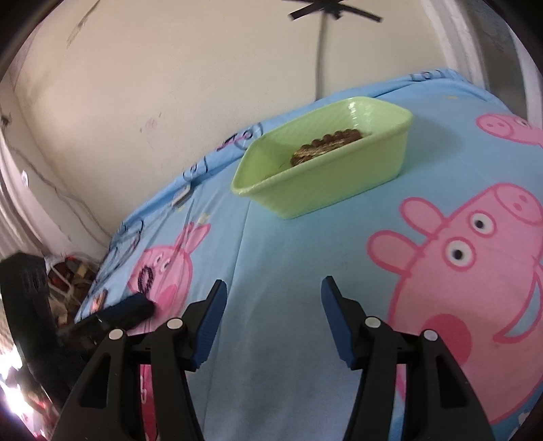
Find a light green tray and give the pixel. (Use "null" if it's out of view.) 326,183
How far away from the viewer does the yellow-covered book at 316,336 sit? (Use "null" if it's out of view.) null
